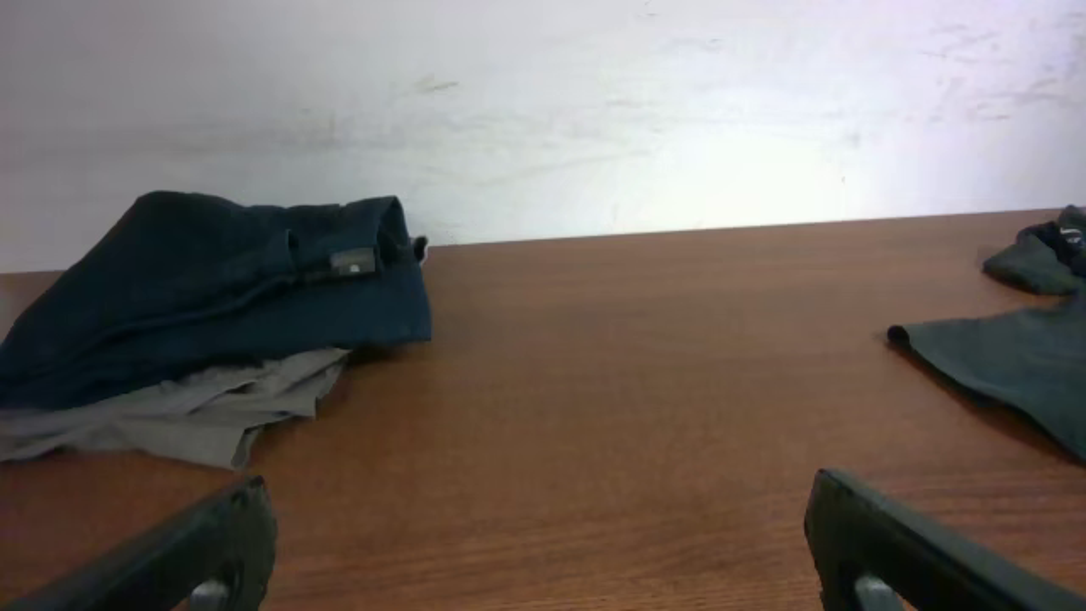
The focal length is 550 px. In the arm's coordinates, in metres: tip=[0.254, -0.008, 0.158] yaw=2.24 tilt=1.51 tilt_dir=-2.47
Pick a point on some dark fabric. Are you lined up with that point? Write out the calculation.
Dark fabric: pixel (206, 287)
Spot straight below the gripper: below the image
Gap right in the image ≈ -0.226 m
Gap up in the image ≈ 0.256 m
Image right, in the arm's axes = (cos(yaw), sin(yaw)) = (cos(2.24), sin(2.24)) = (-0.620, 0.784)
Image up, in the arm's axes = (-sin(yaw), cos(yaw)) = (-0.784, -0.620)
Move = gap right * image right + gap up * image up = -0.226 * (-0.620, 0.784) + 0.256 * (-0.784, -0.620) = (-0.061, -0.336) m
Goal = tip + move = (0.254, -0.008) + (-0.061, -0.336) = (0.193, -0.344) m
Length of the move = sqrt((-0.061)^2 + (-0.336)^2) = 0.341 m
Lined up (within 0.02 m)? 0.341 >= 0.02, so no
